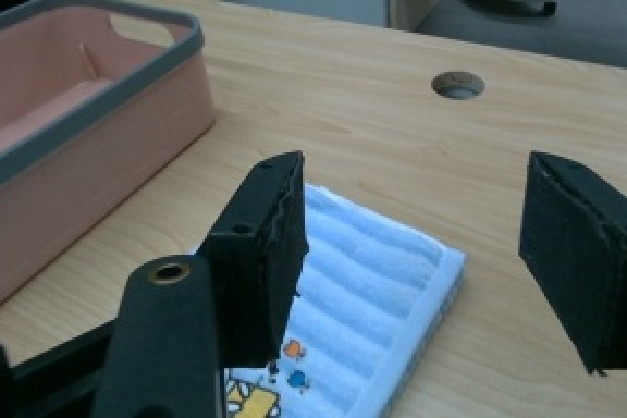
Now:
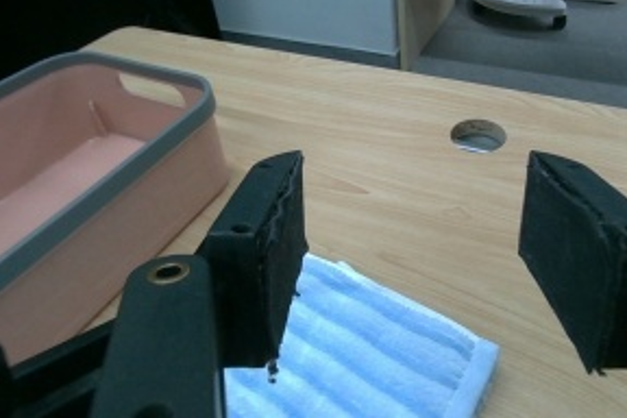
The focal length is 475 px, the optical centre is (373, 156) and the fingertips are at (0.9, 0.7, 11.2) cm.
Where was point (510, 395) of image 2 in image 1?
[474, 299]
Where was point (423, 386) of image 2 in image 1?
[393, 288]
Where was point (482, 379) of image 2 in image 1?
[448, 282]
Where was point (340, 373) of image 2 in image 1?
[317, 280]
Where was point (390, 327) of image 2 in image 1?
[365, 241]
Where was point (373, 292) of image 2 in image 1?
[350, 211]
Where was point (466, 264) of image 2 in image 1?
[441, 193]
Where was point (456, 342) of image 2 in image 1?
[426, 250]
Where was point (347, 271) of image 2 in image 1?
[326, 192]
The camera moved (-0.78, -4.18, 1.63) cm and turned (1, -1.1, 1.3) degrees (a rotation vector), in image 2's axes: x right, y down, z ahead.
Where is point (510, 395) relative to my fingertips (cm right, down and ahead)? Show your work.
In image 1: (474, 299)
Lens distortion: small
With the camera's turn undone = (474, 299) rotated by (-1, 1.1, -1.3) degrees = (487, 306)
Parallax in y = 306 - 395 = -89 px
Pixels from centre = 306 - 156 = 150 px
Depth = (focal length * move down - pixels from centre * move ahead) / parallax = (475 * (-4.18) - 150 * 1.63) / (-89) = (-1985.5 - 244.5) / (-89) = -2230 / (-89) = 25.1 cm
Right of the camera = (x - centre x) * depth / focal length = (510 - 373) * 25.1 / 475 = 7.2 cm
Down from the camera = (y - centre y) * depth / focal length = (395 - 156) * 25.1 / 475 = 12.6 cm
Offset = (right, down, depth) - fingertips = (7.2, 12.6, 25.1) - (0.9, 0.7, 11.2) = (6.3, 11.9, 13.9) cm
Would the fingertips close on that exact spot? no
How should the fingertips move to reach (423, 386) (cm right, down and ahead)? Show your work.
In image 1: (393, 288)
Lens distortion: small
With the camera's turn undone = (393, 288) rotated by (-1, 1.1, -1.3) degrees = (405, 297)
Parallax in y = 297 - 386 = -89 px
Pixels from centre = 297 - 156 = 141 px
Depth = (focal length * move down - pixels from centre * move ahead) / parallax = (475 * (-4.18) - 141 * 1.63) / (-89) = (-1985.5 - 229.83) / (-89) = -2215.33 / (-89) = 24.9 cm
Right of the camera = (x - centre x) * depth / focal length = (423 - 373) * 24.9 / 475 = 2.6 cm
Down from the camera = (y - centre y) * depth / focal length = (386 - 156) * 24.9 / 475 = 12.1 cm
Offset = (right, down, depth) - fingertips = (2.6, 12.1, 24.9) - (0.9, 0.7, 11.2) = (1.7, 11.4, 13.7) cm
Would the fingertips close on that exact spot? no
